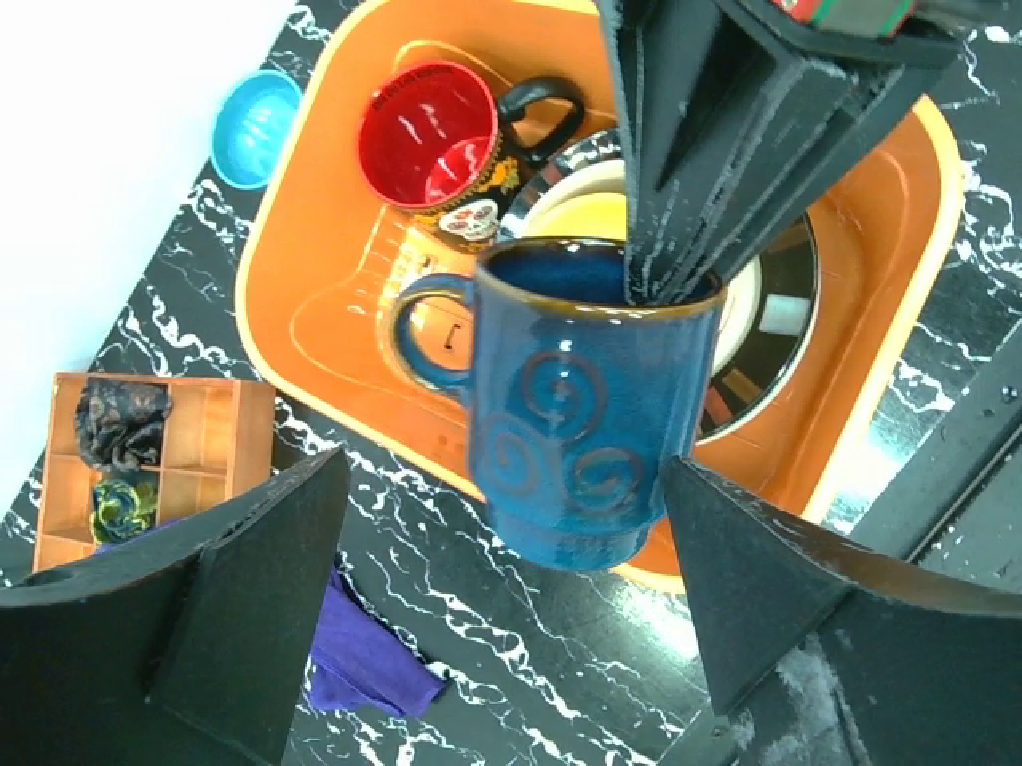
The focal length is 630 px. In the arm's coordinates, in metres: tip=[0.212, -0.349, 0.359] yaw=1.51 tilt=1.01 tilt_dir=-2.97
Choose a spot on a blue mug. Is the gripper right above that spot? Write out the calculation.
Blue mug: pixel (582, 423)
Spot straight below the gripper: (512, 469)
Error right in the picture: about 0.019 m
Error up in the picture: about 0.011 m
Picture right, in the arm's axes = (cos(yaw), sin(yaw)) = (cos(1.51), sin(1.51)) = (0.061, 0.998)
Picture up, in the arm's axes = (-sin(yaw), cos(yaw)) = (-0.998, 0.061)
Move = error right * picture right + error up * picture up = 0.019 * (0.061, 0.998) + 0.011 * (-0.998, 0.061) = (-0.010, 0.020) m
Goal = tip + move = (0.212, -0.349) + (-0.010, 0.020) = (0.202, -0.329) m
Distance to move = sqrt((-0.010)^2 + 0.020^2) = 0.022 m
Lined up (within 0.02 m)? 0.022 >= 0.02, so no
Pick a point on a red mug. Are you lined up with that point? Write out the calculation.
Red mug: pixel (428, 134)
Spot straight below the gripper: (512, 469)
Error right in the picture: about -0.163 m
Error up in the picture: about 0.247 m
Picture right, in the arm's axes = (cos(yaw), sin(yaw)) = (cos(1.51), sin(1.51)) = (0.061, 0.998)
Picture up, in the arm's axes = (-sin(yaw), cos(yaw)) = (-0.998, 0.061)
Move = error right * picture right + error up * picture up = -0.163 * (0.061, 0.998) + 0.247 * (-0.998, 0.061) = (-0.256, -0.148) m
Goal = tip + move = (0.212, -0.349) + (-0.256, -0.148) = (-0.044, -0.497) m
Distance to move = sqrt((-0.256)^2 + (-0.148)^2) = 0.296 m
Lined up (within 0.02 m)? 0.296 >= 0.02, so no
